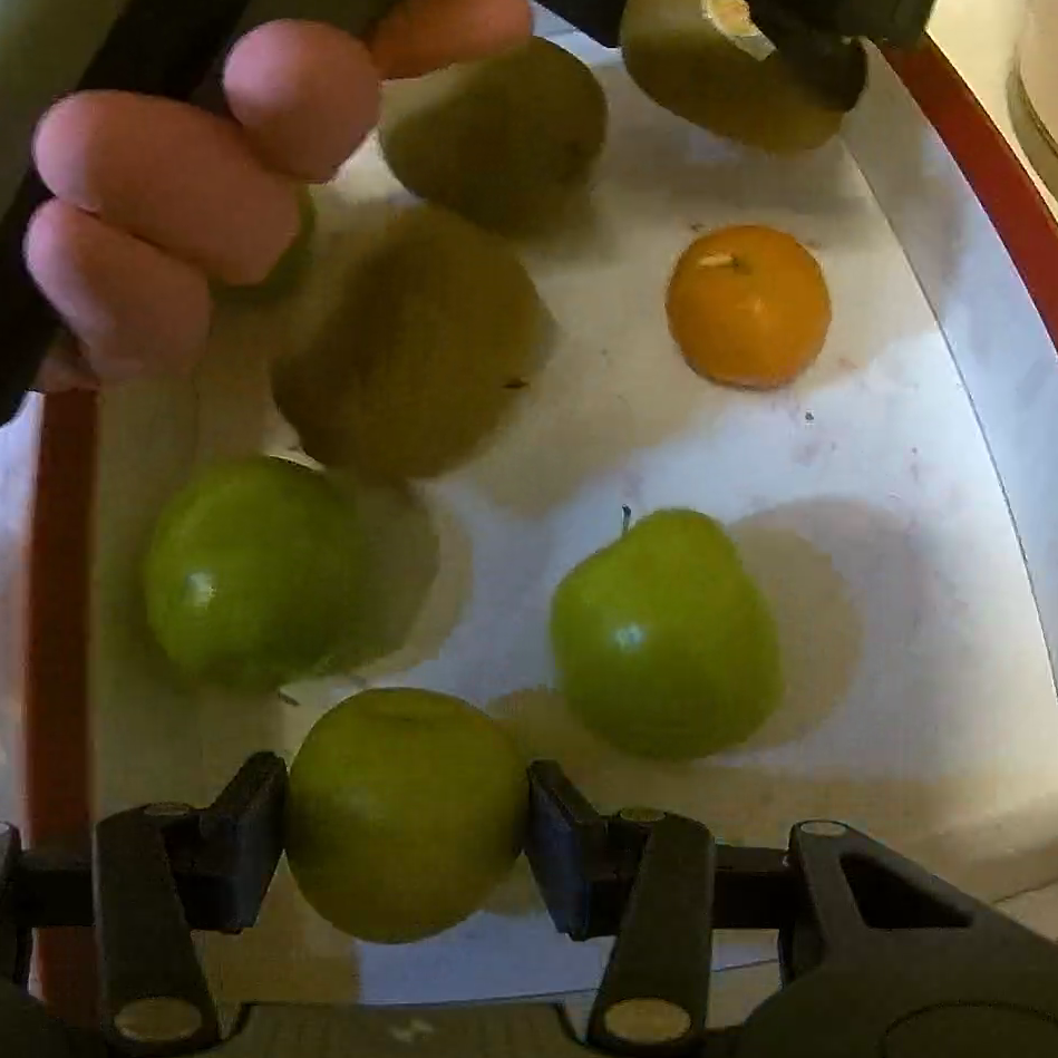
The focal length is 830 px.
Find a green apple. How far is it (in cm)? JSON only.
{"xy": [404, 811], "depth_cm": 11.8}
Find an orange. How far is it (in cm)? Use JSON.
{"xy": [747, 303], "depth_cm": 17.3}
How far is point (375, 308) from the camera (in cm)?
18.2
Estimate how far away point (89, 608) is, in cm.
17.6
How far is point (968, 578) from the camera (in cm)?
17.1
